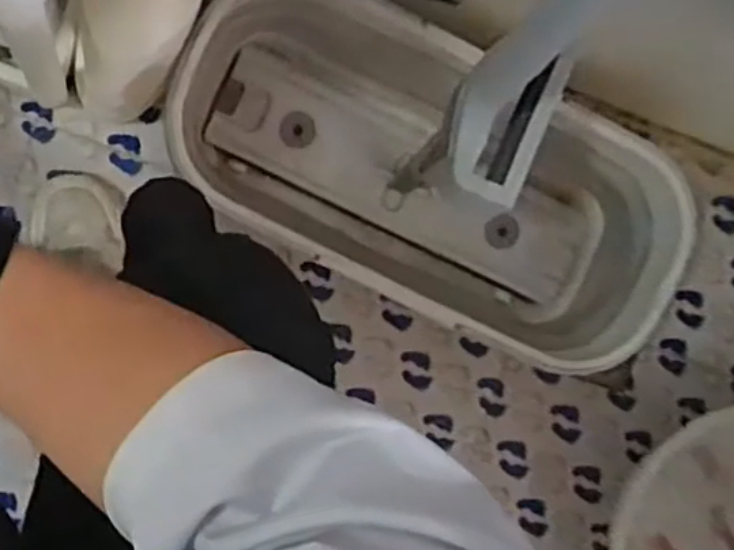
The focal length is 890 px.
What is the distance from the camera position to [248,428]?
0.389 metres

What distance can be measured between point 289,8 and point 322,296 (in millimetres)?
330

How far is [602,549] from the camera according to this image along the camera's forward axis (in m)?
1.134

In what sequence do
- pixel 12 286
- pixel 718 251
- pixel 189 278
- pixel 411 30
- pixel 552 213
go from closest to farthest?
pixel 12 286, pixel 189 278, pixel 411 30, pixel 552 213, pixel 718 251

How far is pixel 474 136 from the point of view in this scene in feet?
2.324

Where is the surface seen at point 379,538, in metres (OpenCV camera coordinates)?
(0.004, 0.108, 0.363)

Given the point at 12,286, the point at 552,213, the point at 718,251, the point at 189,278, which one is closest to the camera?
the point at 12,286

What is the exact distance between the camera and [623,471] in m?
1.154

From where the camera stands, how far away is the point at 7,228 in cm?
39.2

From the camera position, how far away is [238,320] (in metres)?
0.637

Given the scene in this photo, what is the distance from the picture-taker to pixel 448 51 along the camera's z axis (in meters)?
0.925

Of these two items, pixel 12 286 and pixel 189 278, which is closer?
pixel 12 286

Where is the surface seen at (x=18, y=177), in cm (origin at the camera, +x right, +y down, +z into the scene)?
(-37.9, -10.7, 92.4)

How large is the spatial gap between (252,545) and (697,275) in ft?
3.106

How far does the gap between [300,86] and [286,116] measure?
36mm

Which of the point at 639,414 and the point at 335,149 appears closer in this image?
the point at 335,149

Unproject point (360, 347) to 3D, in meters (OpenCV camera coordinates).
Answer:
(-0.011, 0.086, 1.048)

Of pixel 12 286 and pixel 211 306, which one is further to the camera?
pixel 211 306

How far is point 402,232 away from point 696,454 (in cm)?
43.3

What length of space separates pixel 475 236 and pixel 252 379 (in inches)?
27.00

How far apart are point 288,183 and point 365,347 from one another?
212 millimetres

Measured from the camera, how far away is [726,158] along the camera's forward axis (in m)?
1.200

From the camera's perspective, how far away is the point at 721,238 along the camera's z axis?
3.935ft
